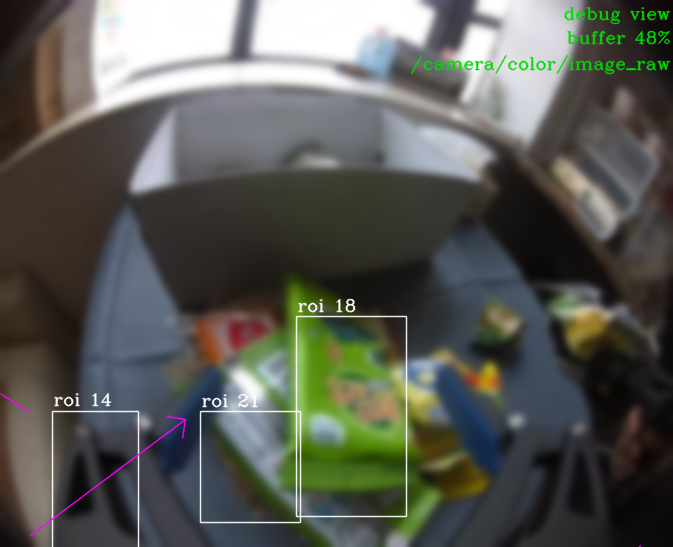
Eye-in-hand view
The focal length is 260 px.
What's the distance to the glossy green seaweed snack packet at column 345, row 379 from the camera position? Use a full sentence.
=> From the lens, the glossy green seaweed snack packet at column 345, row 379 is about 12.1 cm away.
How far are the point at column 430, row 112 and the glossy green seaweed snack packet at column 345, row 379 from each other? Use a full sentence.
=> The segment joining the point at column 430, row 112 and the glossy green seaweed snack packet at column 345, row 379 has a length of 49.4 cm.
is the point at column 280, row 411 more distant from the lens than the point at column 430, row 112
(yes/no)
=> No
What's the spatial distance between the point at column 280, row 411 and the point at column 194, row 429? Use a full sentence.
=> From the point at column 280, row 411 to the point at column 194, row 429 it is 4.6 cm.
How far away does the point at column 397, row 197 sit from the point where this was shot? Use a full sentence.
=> From the lens, the point at column 397, row 197 is about 19.1 cm away.
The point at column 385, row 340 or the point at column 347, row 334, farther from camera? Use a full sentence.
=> Of the point at column 385, row 340 and the point at column 347, row 334, the one farther from the camera is the point at column 385, row 340.
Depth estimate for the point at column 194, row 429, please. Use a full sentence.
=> Measured from the camera, the point at column 194, row 429 is 7.5 cm away.
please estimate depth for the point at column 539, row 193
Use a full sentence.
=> The camera depth at the point at column 539, row 193 is 66.6 cm.
